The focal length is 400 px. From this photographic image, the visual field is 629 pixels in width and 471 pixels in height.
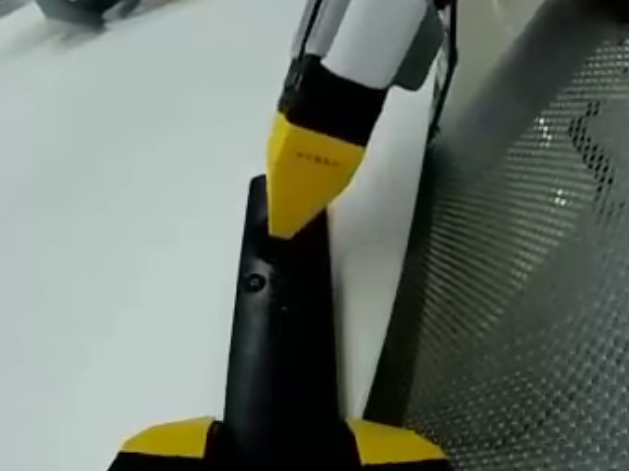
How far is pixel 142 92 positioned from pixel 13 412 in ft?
0.875

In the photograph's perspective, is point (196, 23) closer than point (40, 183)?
No

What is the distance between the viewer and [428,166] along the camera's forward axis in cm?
23.3

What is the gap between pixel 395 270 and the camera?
0.564 ft

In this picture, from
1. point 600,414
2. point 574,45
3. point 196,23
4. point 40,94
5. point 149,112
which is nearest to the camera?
point 600,414

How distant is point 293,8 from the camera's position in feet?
1.495

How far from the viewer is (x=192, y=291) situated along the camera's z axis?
0.167 m

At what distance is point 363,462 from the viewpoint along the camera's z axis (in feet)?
0.274

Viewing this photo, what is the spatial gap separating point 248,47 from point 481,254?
30.7 cm

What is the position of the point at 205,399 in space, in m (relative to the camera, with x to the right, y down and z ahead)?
(-0.040, 0.062, 0.134)

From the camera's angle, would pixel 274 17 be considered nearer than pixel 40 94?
No

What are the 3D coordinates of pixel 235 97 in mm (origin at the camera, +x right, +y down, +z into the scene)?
(-60, -105, 283)

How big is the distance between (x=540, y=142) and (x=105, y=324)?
0.212 meters

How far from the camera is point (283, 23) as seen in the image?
40.9 centimetres

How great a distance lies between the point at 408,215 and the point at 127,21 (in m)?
0.504

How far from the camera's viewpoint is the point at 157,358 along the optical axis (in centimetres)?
14.4

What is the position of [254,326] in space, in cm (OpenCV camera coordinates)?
(-2.0, 3.1, 12.9)

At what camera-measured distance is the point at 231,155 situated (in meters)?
0.233

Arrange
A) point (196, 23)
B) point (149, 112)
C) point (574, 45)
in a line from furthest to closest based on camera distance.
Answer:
point (196, 23)
point (149, 112)
point (574, 45)

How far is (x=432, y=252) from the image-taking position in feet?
0.634

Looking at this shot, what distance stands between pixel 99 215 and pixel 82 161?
0.064 meters

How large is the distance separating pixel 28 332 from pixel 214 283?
0.096 metres

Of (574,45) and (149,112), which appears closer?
(574,45)
